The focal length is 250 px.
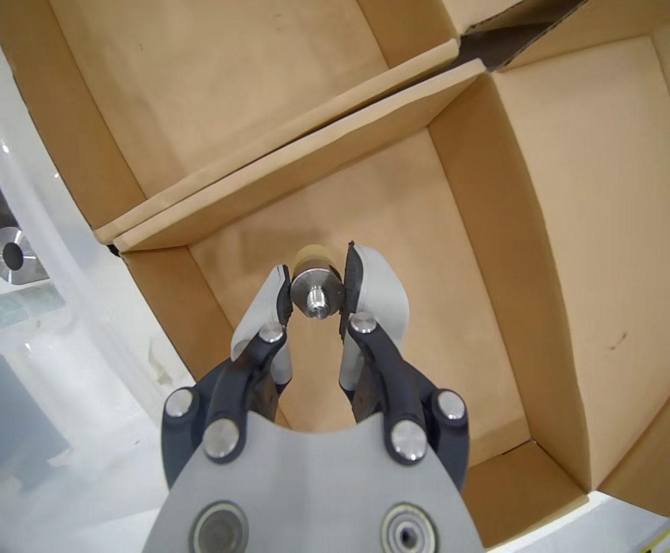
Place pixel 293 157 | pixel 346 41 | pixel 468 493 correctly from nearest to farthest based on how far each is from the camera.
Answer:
pixel 293 157 → pixel 346 41 → pixel 468 493

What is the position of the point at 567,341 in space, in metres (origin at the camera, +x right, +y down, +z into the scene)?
(0.150, 0.047, 0.144)

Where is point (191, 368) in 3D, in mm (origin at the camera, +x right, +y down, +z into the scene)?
(-76, 58, 138)

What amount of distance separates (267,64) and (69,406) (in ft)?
1.139

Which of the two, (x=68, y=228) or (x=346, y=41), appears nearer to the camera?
(x=346, y=41)

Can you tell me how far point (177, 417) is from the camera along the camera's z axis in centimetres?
6.6

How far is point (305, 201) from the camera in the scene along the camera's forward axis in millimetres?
189

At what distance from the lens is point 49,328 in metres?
0.207

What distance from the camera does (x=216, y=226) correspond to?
18.2cm

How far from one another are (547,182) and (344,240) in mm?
129

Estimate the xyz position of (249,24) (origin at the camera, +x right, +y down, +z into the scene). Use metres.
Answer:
(-0.054, -0.169, 0.166)

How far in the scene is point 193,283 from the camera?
7.05 inches

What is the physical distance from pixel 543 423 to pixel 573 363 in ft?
0.343

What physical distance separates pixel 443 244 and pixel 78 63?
0.311m

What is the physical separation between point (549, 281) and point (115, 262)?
0.310 meters

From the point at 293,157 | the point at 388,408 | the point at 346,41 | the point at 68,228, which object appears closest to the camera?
the point at 388,408

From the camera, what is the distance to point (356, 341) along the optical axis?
8.8 cm

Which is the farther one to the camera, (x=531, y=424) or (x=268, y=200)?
(x=531, y=424)

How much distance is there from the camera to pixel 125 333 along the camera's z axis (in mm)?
209

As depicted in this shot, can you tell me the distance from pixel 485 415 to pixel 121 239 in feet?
1.035

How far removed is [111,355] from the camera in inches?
8.35

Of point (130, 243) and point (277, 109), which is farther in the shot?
point (277, 109)

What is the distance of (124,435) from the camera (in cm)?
22.6
